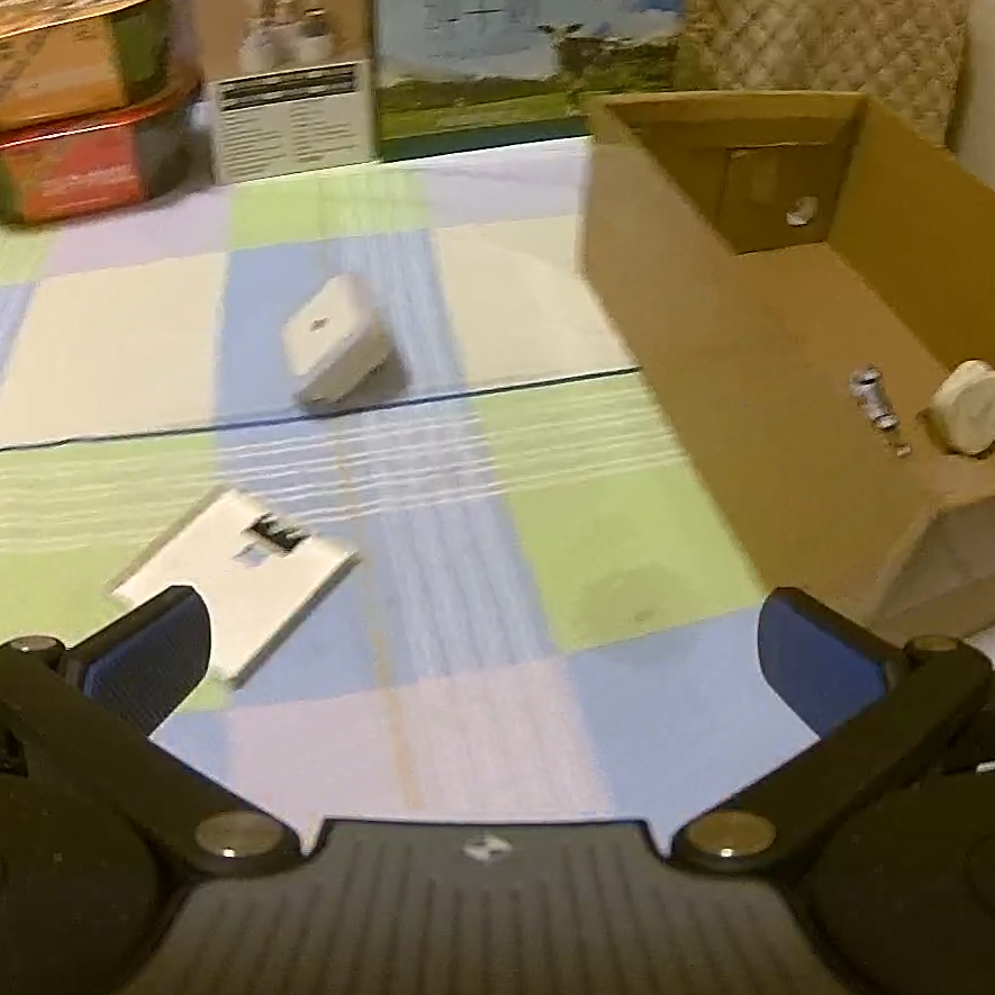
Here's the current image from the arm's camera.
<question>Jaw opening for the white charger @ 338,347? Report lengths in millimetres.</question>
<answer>59 millimetres.</answer>
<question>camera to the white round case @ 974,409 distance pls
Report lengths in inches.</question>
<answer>16.7 inches.</answer>
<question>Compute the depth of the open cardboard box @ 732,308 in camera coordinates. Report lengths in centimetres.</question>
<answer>35.9 centimetres.</answer>
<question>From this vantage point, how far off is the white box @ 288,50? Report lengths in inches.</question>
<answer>23.0 inches.</answer>
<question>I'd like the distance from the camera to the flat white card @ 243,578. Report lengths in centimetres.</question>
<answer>37.7 centimetres.</answer>
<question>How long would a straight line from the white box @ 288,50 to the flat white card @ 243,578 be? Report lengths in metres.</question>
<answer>0.404 metres.</answer>
